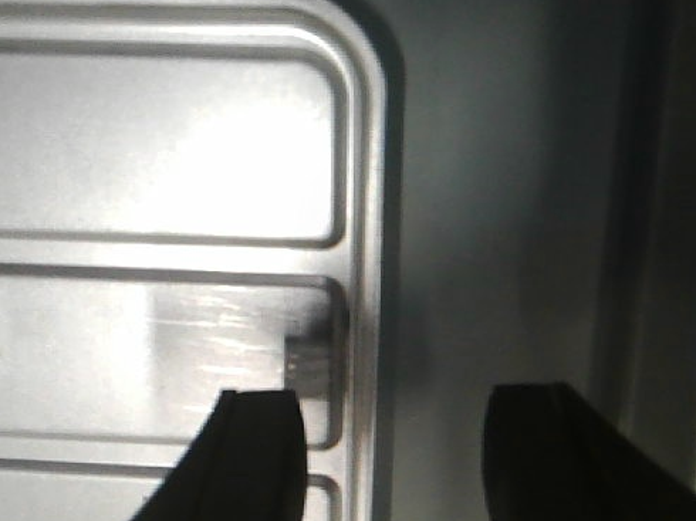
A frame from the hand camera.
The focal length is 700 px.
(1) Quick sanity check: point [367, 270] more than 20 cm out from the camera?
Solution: No
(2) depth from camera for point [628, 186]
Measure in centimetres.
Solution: ~14 cm
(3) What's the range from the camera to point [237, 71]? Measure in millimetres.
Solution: ~137 mm
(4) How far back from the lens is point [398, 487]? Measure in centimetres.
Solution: ~17 cm
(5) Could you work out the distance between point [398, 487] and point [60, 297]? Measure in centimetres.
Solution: ~9 cm
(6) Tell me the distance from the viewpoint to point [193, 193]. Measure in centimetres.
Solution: ~14 cm
